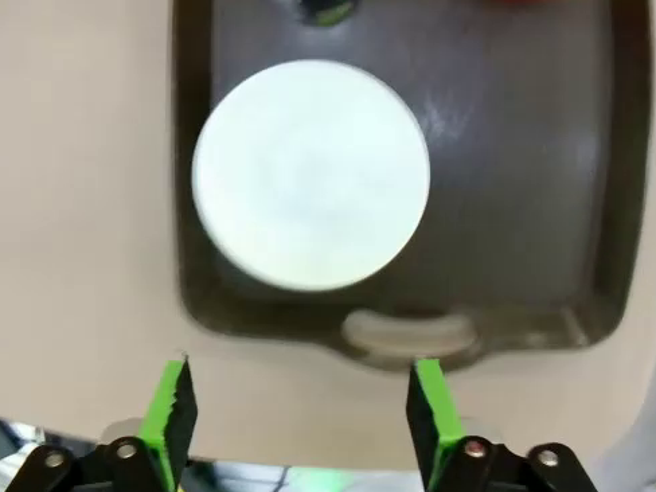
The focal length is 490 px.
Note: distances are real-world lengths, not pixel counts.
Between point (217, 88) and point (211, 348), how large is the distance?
17.2 centimetres

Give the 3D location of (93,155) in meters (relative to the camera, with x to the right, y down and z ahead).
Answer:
(-0.152, -0.059, 0.287)

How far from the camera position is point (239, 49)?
264mm

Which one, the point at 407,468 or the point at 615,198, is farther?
the point at 407,468

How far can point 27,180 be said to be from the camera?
0.959 ft

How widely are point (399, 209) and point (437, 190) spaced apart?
0.063 meters

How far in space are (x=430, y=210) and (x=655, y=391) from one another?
160.8 centimetres

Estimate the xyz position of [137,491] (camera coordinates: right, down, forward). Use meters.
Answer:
(-0.037, 0.049, 0.082)

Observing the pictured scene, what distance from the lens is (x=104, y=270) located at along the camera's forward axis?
0.309 meters

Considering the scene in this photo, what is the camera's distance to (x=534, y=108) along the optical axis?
0.883 feet

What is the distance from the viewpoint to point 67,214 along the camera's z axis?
0.299m

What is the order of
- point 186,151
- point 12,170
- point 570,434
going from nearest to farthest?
point 186,151 → point 12,170 → point 570,434

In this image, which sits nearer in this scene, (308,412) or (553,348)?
(553,348)

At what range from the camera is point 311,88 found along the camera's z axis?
0.715 feet

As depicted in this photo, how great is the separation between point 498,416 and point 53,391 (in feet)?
1.142

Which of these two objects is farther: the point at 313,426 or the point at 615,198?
the point at 313,426

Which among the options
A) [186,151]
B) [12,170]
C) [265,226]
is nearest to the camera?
[265,226]

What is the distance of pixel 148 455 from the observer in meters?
0.093

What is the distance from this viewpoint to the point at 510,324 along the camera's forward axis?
11.81 inches

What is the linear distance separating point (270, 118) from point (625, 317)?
28.6 cm

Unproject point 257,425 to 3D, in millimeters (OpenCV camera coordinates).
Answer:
(-50, 132, 338)

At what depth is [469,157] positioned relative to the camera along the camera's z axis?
0.915 feet

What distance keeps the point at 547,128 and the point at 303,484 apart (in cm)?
45.3
